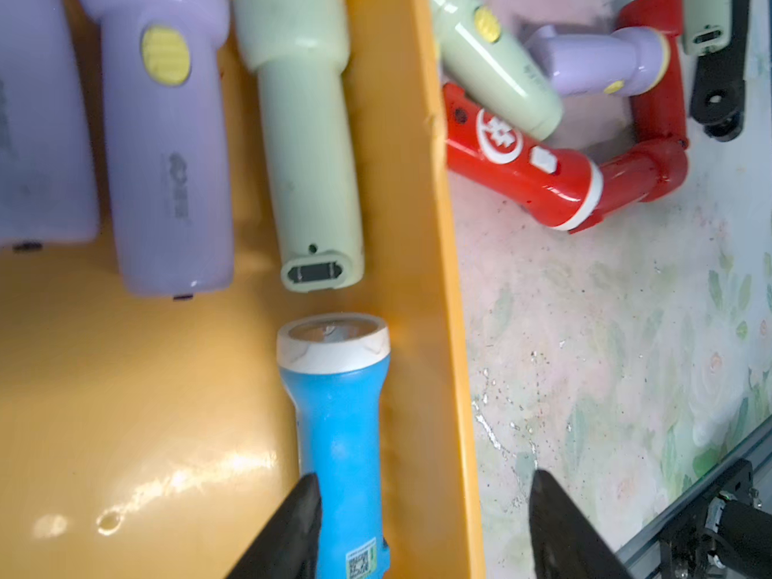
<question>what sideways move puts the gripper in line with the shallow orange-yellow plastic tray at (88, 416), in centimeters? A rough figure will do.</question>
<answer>Left: 12 cm</answer>
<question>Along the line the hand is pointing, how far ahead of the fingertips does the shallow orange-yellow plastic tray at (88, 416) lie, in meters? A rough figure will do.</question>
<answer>Roughly 0.04 m</answer>
